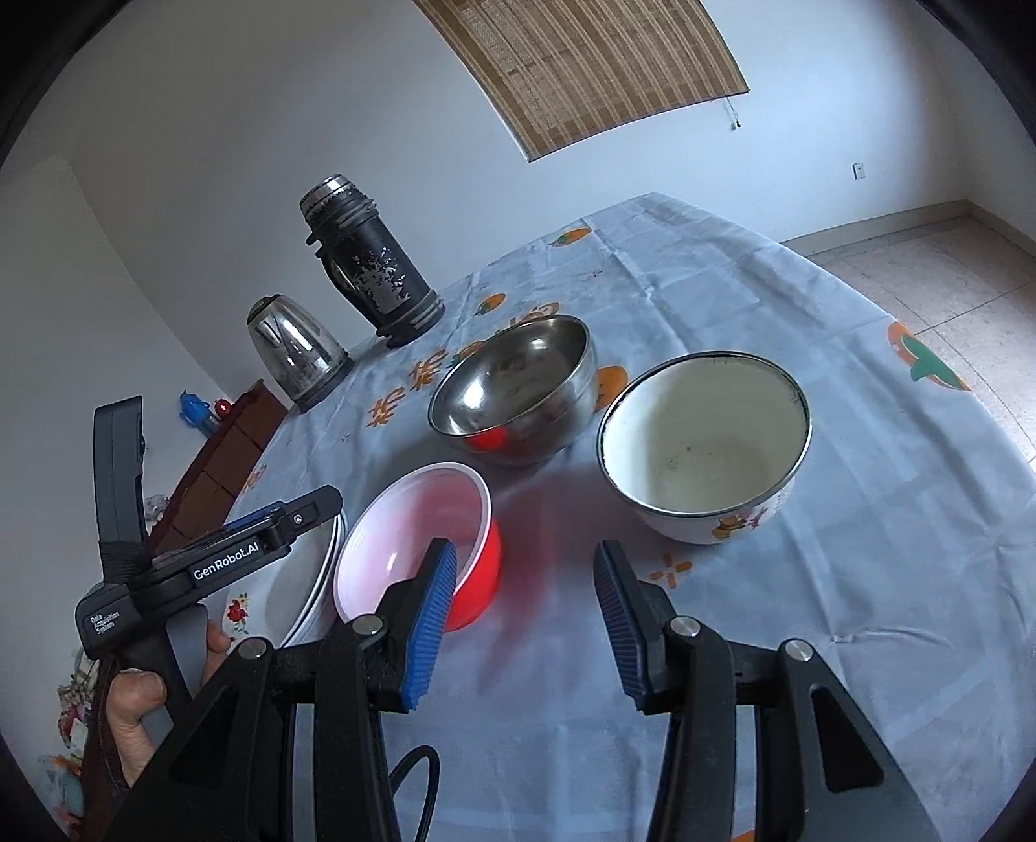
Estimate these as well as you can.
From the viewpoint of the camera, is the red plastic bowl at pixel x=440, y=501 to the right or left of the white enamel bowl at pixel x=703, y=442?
left
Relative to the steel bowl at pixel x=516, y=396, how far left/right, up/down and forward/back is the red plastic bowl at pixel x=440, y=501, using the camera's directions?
4.9 cm to the left, 7.5 cm down, 5.0 cm back
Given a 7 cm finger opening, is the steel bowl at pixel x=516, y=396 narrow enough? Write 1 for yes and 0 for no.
0
